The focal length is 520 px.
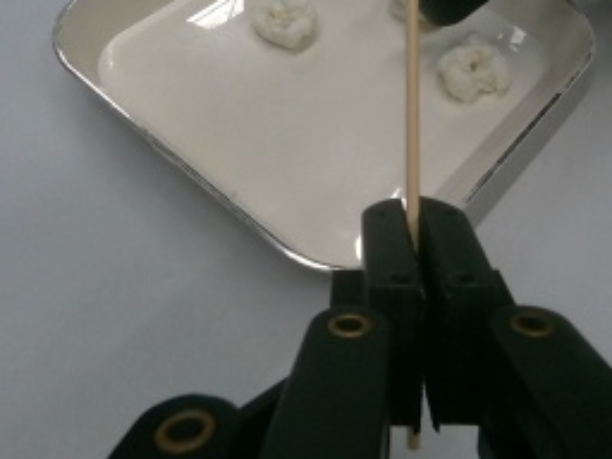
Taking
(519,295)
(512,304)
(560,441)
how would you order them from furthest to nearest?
(519,295) > (512,304) > (560,441)

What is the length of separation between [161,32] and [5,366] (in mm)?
127

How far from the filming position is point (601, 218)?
16.3 centimetres

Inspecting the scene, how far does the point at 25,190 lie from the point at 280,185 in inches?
3.14

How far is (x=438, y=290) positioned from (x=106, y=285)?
0.110 meters

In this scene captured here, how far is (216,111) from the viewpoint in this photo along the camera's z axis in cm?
18.3

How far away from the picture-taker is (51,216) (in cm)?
16.6

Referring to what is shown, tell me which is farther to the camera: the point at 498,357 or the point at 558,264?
the point at 558,264

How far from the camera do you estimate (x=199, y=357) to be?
144 mm

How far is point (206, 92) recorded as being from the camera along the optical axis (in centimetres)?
18.7

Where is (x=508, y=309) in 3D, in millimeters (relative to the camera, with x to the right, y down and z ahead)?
(28, 11, 70)

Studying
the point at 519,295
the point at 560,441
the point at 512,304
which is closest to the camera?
the point at 560,441

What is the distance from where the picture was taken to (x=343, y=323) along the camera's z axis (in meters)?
0.072

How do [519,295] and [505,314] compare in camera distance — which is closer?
[505,314]

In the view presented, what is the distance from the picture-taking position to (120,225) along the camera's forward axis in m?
0.164

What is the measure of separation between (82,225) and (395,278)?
11.8 centimetres

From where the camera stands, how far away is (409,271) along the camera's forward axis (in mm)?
79

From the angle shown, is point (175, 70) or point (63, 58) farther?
point (175, 70)

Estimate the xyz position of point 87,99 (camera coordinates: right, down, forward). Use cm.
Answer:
(-7.6, -4.6, 18.8)

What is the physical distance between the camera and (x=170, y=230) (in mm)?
163

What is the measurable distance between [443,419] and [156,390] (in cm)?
8.9

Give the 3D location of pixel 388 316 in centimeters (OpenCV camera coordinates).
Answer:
(1.2, 1.3, 7.6)

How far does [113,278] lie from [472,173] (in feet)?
0.382
